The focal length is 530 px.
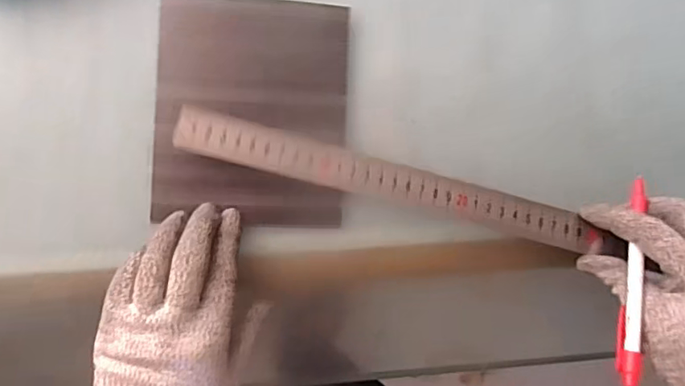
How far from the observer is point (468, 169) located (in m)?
0.382

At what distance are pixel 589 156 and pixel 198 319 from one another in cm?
29.6

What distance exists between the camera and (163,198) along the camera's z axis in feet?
1.181

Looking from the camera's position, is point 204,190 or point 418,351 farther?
point 418,351

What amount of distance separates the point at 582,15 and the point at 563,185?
0.134 meters

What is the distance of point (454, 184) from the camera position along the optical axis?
375mm

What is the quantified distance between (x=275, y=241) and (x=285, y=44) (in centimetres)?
14.1

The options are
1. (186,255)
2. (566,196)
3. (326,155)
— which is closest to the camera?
(186,255)

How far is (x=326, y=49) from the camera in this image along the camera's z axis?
368 mm

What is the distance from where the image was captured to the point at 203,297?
337mm

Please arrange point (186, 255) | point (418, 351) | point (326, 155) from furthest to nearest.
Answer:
point (418, 351) → point (326, 155) → point (186, 255)

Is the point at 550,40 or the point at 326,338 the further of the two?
the point at 326,338

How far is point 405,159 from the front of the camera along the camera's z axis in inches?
14.66

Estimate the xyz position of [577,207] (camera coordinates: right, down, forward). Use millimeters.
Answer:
(165, 9, 392)

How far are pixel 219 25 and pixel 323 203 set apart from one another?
0.144 meters

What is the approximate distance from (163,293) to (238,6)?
19.5 cm

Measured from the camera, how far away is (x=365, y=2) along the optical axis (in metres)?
0.373

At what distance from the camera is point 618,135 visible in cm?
40.4

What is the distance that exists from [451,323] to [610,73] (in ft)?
2.618

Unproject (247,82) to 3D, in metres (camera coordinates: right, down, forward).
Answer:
(-0.066, -0.077, 0.360)

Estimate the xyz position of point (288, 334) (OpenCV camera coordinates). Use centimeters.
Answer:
(-11.8, 29.7, 115.9)

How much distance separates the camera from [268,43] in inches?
14.14
